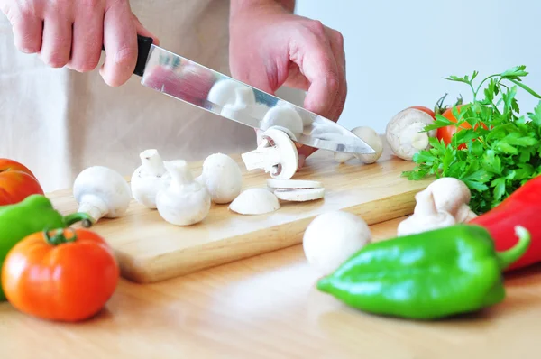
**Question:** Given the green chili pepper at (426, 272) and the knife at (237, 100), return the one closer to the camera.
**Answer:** the green chili pepper

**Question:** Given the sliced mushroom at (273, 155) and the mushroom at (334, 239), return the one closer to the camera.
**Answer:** the mushroom

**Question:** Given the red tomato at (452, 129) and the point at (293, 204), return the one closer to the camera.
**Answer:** the point at (293, 204)

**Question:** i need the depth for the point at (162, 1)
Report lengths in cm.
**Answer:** 117.5 cm

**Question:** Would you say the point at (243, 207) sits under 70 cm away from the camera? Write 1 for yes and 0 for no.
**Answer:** 0

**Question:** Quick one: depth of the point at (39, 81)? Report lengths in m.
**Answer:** 1.163 m

